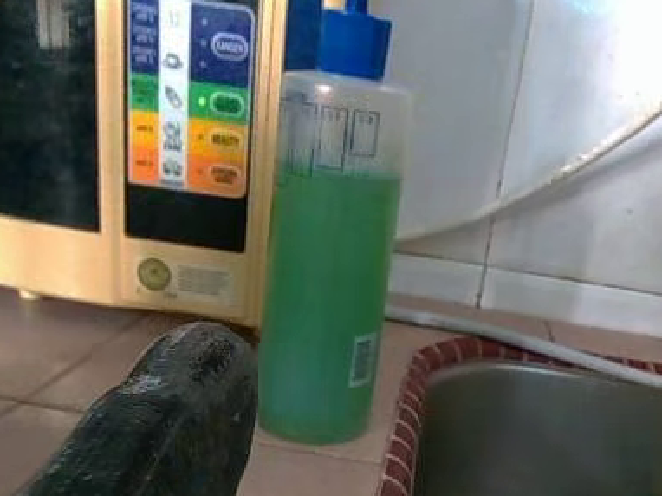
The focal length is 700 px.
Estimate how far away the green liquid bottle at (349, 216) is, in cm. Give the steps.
Real span ≈ 5.6 cm
Opposite edges: (272, 210), (396, 221)
Span in pixels = √((396 - 272)² + (221 - 210)²) = 124 px
Depth = focal length · real span / span in pixels = 700 · 5.6 / 124 = 31.6 cm
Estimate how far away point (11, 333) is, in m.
0.407
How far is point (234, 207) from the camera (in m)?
0.389
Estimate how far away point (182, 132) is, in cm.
37.8
